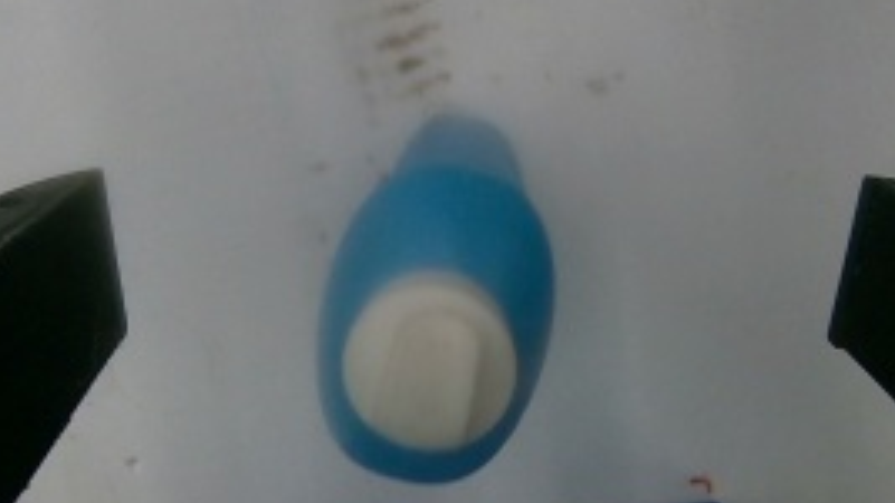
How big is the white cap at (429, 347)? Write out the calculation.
Physical span: about 3.2 cm
Opposite edges: (429, 276), (429, 447)
Span in the image = 447 - 276 = 171 px
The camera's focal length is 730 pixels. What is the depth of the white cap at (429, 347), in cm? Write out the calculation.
Distance = focal length * physical span / span in the image = 730 * 3.2 / 171 = 13.7 cm
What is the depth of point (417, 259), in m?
0.147
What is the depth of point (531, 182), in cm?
31.8
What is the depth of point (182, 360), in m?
0.344
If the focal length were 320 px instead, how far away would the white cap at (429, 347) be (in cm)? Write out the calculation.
Distance = focal length * physical span / span in the image = 320 * 3.2 / 171 = 6.0 cm
